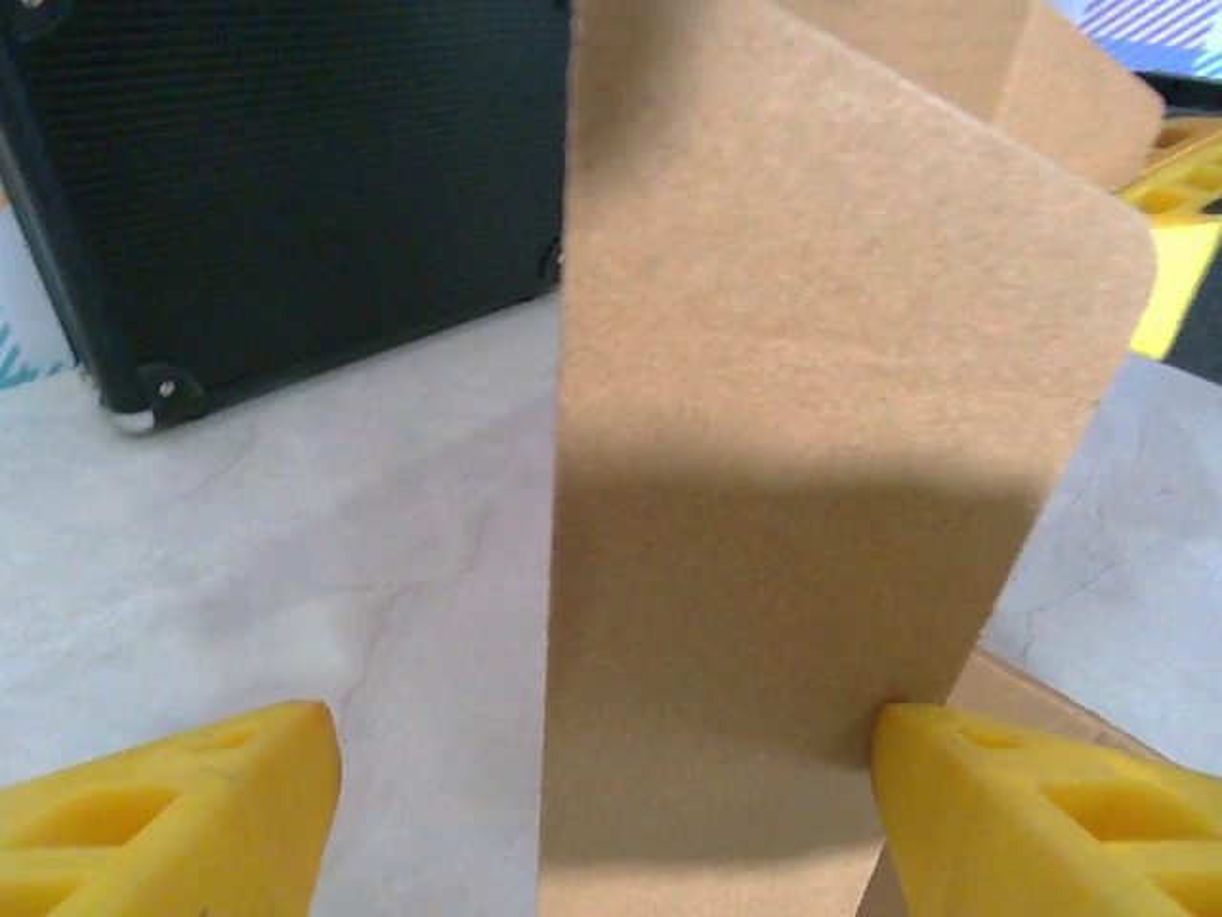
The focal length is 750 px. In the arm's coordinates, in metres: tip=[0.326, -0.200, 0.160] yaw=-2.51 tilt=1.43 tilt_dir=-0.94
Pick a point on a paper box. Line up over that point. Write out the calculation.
Paper box: at (850, 310)
Going straight down, the gripper lands at: (606, 744)
Error right in the picture: about 0.016 m
Error up in the picture: about 0.000 m
Picture right, in the arm's axes = (cos(yaw), sin(yaw)) = (cos(-2.51), sin(-2.51)) = (-0.807, -0.590)
Picture up, in the arm's axes = (-sin(yaw), cos(yaw)) = (0.590, -0.807)
Move = error right * picture right + error up * picture up = 0.016 * (-0.807, -0.590) + 0.000 * (0.590, -0.807) = (-0.013, -0.009) m
New position = tip + move = (0.326, -0.200) + (-0.013, -0.009) = (0.313, -0.209) m
Distance to move = sqrt((-0.013)^2 + (-0.009)^2) = 0.016 m
Already lined up (within 0.02 m)? 0.016 < 0.02, so yes
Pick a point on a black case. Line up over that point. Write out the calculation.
Black case: at (264, 191)
Going straight down, the gripper lands at: (606, 744)
Error right in the picture: about -0.155 m
Error up in the picture: about 0.297 m
Picture right, in the arm's axes = (cos(yaw), sin(yaw)) = (cos(-2.51), sin(-2.51)) = (-0.807, -0.590)
Picture up, in the arm's axes = (-sin(yaw), cos(yaw)) = (0.590, -0.807)
Move = error right * picture right + error up * picture up = -0.155 * (-0.807, -0.590) + 0.297 * (0.590, -0.807) = (0.300, -0.148) m
New position = tip + move = (0.326, -0.200) + (0.300, -0.148) = (0.626, -0.348) m
Distance to move = sqrt(0.300^2 + (-0.148)^2) = 0.335 m
Already lined up (within 0.02 m)? 0.335 >= 0.02, so no
